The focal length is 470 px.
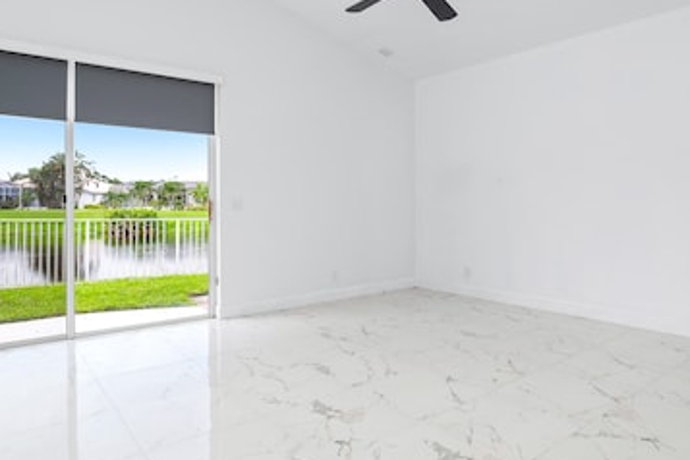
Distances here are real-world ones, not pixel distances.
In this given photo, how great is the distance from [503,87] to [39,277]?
571 centimetres

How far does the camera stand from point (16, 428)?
278 centimetres

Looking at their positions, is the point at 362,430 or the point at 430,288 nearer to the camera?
the point at 362,430

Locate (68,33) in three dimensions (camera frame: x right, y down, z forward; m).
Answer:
(-2.28, -1.66, 4.17)

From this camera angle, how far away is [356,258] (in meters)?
5.90

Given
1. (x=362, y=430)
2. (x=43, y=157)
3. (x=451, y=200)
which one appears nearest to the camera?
(x=362, y=430)

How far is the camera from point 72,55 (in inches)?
165

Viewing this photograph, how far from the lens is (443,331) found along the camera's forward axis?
167 inches

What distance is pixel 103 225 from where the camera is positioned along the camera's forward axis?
5.99 metres

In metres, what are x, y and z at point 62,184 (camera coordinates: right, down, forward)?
(-2.51, -0.44, 4.60)

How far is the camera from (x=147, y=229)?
6233 millimetres

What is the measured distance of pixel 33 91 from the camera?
163 inches

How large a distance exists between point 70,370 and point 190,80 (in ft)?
8.99

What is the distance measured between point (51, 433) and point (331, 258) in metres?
3.38

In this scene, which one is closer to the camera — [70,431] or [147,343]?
[70,431]

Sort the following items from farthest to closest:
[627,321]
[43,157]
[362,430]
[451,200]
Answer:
1. [451,200]
2. [43,157]
3. [627,321]
4. [362,430]

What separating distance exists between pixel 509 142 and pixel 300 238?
2.62m

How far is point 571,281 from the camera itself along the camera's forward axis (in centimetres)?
462

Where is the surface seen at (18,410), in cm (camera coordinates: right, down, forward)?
(-182, 101, 300)

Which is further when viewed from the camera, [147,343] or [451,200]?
[451,200]

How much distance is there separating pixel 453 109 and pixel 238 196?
282cm

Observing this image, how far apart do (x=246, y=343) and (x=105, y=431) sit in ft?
5.03

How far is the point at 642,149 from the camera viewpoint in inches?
157
